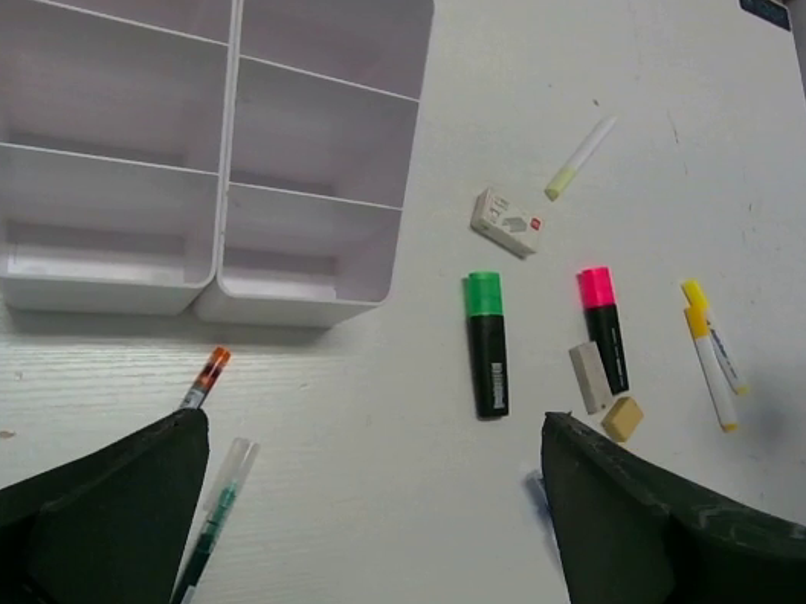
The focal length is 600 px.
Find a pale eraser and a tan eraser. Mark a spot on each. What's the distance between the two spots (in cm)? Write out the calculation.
Pale eraser: at (593, 380), depth ≈ 47.7 cm
Tan eraser: at (626, 415), depth ≈ 48.6 cm
Offset across the image ≈ 4.2 cm
Depth offset = 48.6 − 47.7 = 0.9 cm
Distance = √(offset across the image² + depth offset²) = √(4.2² + 0.9²) = 4.3 cm
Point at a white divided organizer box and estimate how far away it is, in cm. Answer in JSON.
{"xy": [188, 144], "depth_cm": 33.4}
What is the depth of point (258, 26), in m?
0.306
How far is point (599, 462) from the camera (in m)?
0.106
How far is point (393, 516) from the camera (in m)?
0.388
